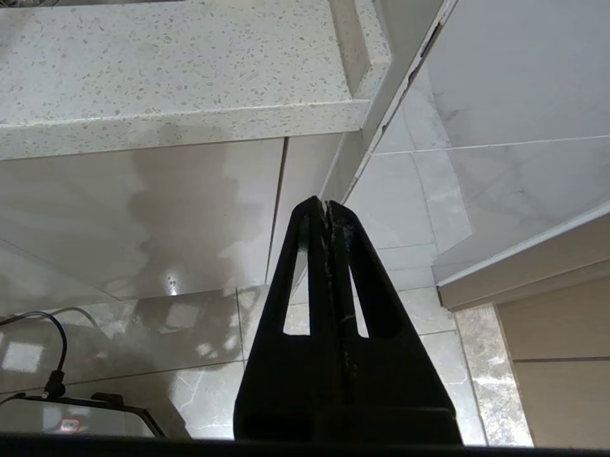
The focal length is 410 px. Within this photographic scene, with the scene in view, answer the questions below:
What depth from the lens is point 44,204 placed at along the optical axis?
42.5cm

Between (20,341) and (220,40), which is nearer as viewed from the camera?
(220,40)

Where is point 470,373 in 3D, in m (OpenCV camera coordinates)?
(0.409, 0.360, 1.036)

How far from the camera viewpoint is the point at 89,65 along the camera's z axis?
0.277m

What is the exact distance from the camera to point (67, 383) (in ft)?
3.332

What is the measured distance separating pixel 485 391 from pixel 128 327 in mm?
915

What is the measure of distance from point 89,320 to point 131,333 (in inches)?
4.53

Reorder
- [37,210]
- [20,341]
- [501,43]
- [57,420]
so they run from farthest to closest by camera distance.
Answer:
1. [20,341]
2. [57,420]
3. [37,210]
4. [501,43]

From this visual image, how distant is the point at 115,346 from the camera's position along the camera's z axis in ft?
3.412

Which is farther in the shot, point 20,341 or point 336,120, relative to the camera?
point 20,341

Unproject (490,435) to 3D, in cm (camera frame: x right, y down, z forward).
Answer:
(45.3, 50.8, 102.1)

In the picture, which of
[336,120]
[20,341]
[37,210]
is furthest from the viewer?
[20,341]

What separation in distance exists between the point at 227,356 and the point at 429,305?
1.740 feet

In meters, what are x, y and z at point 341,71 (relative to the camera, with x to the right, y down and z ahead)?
(0.026, -0.112, 0.295)

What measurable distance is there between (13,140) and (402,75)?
26.1 cm

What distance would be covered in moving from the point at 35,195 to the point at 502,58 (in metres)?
0.425

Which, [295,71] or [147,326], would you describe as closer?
[295,71]

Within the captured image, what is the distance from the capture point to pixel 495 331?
3.456 feet

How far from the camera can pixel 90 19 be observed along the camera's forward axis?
0.286m

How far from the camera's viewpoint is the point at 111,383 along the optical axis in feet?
3.366

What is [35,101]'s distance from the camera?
265mm

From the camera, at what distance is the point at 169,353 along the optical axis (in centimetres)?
104.9

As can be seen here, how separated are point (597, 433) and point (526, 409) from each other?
196 mm
